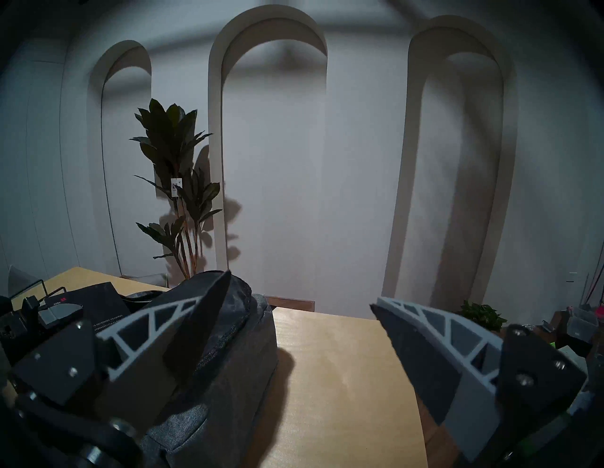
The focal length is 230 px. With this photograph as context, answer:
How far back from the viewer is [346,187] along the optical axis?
1490mm

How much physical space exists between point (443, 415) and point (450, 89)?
1951 mm

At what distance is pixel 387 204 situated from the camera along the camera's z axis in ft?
4.85

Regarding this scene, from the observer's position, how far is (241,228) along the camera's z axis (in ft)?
6.24

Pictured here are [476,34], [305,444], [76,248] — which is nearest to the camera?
[305,444]

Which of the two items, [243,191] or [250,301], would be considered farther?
[243,191]

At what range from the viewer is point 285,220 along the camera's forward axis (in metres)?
1.82

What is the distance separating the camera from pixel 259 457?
27.1 centimetres

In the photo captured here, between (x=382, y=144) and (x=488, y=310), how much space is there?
4.475ft

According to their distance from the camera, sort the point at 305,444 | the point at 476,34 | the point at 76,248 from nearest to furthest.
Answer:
the point at 305,444 < the point at 476,34 < the point at 76,248

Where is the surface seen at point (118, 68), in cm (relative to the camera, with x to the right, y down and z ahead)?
(-162.5, -148.3, 164.4)

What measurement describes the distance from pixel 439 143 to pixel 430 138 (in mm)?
75

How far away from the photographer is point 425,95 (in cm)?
141.8

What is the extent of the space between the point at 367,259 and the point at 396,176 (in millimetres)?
594

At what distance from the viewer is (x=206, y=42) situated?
1.34 meters

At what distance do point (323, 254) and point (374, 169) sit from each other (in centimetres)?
67.4

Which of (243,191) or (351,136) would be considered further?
(243,191)

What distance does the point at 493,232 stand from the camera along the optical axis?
1481 millimetres

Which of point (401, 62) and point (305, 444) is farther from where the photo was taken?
point (401, 62)

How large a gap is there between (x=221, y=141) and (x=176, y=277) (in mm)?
1193

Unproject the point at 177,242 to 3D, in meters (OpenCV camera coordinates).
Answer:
(-0.875, 0.068, 1.611)

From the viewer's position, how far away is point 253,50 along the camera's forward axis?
4.921 ft

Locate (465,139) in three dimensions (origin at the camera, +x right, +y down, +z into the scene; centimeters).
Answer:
(116.5, -65.9, 144.7)
